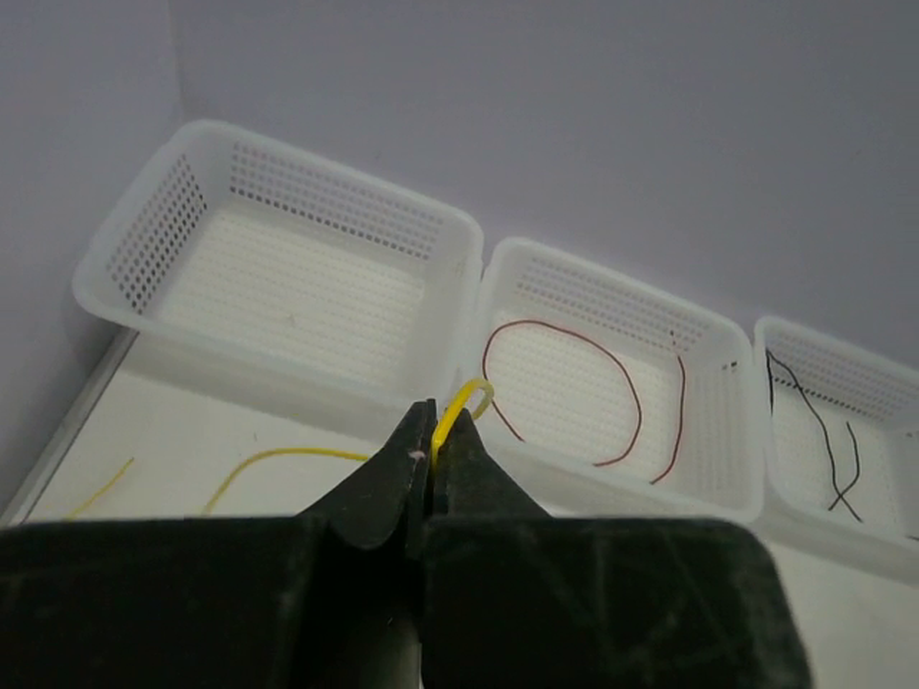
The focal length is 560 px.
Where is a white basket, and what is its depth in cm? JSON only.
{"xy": [250, 250], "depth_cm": 65.1}
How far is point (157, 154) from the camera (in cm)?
55.5
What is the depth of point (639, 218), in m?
0.632
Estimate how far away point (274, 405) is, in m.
0.581
